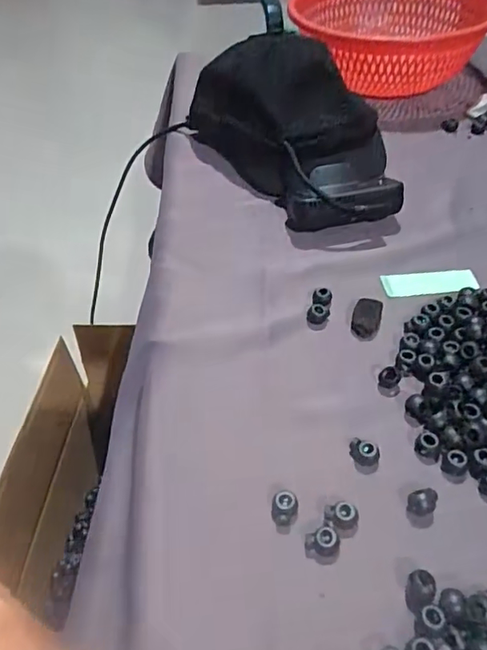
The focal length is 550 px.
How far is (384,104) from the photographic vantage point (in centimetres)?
67.8

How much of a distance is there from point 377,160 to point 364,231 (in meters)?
0.08

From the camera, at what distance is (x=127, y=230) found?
1.06 meters

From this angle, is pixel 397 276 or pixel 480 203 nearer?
pixel 397 276

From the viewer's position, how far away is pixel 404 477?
34.1 cm

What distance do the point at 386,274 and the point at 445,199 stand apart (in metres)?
0.12

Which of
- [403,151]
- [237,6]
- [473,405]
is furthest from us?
[237,6]

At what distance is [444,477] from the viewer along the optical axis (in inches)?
13.45

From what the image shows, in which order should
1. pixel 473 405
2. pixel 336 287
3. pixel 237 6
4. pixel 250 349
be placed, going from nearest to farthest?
pixel 473 405
pixel 250 349
pixel 336 287
pixel 237 6

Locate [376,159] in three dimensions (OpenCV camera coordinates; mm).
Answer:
(129, -162, 528)

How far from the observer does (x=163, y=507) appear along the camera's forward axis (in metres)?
0.36

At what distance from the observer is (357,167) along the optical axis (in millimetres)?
526

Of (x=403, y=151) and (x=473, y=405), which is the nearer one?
(x=473, y=405)

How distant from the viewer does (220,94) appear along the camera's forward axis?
1.934 feet

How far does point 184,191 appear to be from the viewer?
0.58 metres

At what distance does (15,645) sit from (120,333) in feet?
1.84

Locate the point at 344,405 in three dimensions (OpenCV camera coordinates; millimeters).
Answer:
(70, 56, 378)

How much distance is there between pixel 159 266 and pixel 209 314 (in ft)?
0.27

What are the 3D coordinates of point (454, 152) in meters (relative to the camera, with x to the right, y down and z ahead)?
(0.230, -0.188, 0.588)

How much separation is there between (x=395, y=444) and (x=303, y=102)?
0.33m

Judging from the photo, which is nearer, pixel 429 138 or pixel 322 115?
pixel 322 115

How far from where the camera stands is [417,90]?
0.66 meters

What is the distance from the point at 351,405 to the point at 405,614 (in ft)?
0.43
